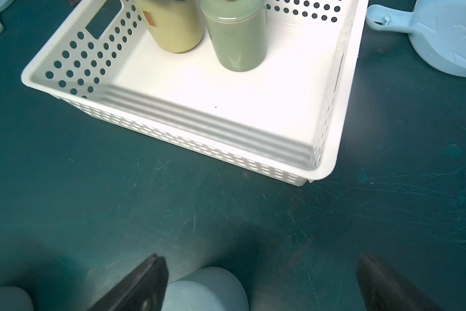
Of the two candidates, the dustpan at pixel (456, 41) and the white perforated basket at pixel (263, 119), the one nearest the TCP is the white perforated basket.
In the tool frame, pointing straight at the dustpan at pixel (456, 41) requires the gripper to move up.
